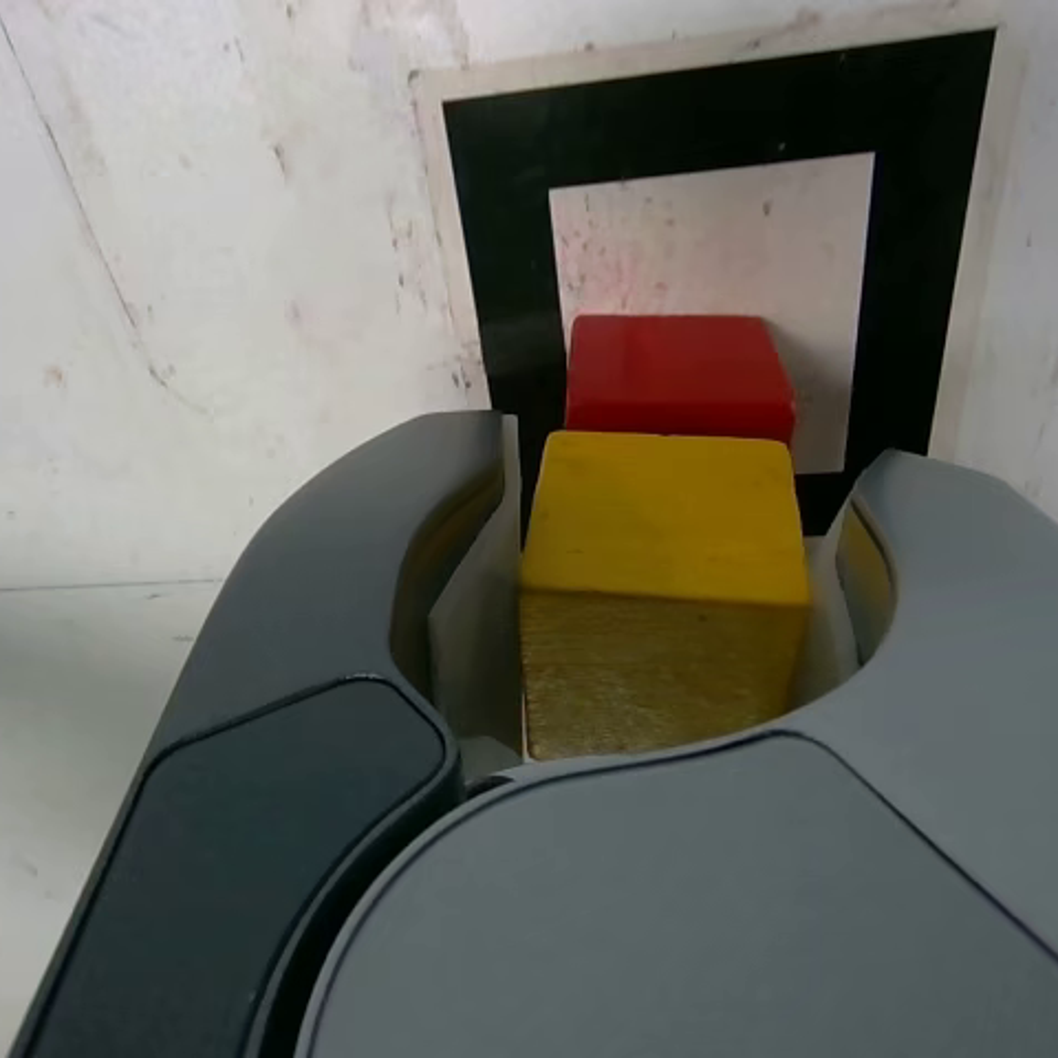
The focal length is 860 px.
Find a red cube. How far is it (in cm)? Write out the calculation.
Position in the image: (679, 375)
Edges: (568, 365), (792, 384)
Span in the image = sqrt((792 - 568)^2 + (384 - 365)^2) = 225 px
Physical span: about 4.0 cm
Distance = focal length * physical span / span in the image = 860 * 4.0 / 225 = 15.3 cm
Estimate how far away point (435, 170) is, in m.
0.168
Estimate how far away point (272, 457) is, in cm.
21.1
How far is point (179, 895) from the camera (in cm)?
6.2
